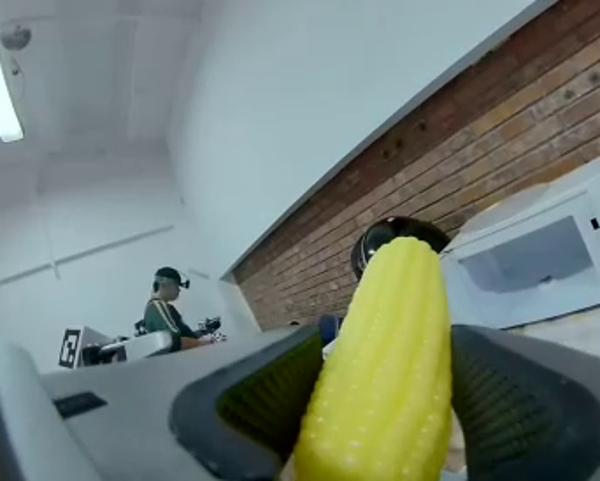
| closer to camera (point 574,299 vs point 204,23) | point 574,299 |
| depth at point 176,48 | 5.8 feet |
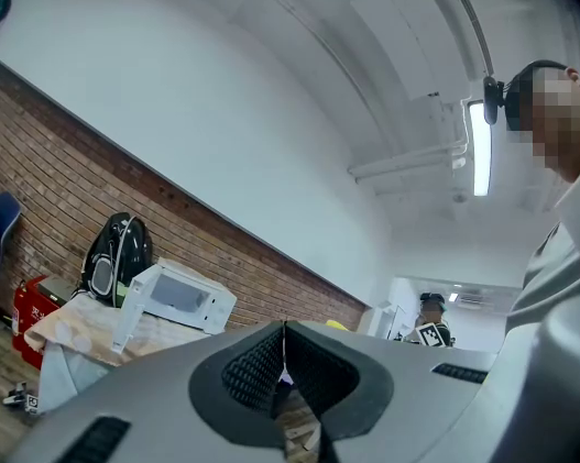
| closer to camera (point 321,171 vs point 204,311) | point 204,311 |
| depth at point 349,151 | 6.5 feet |
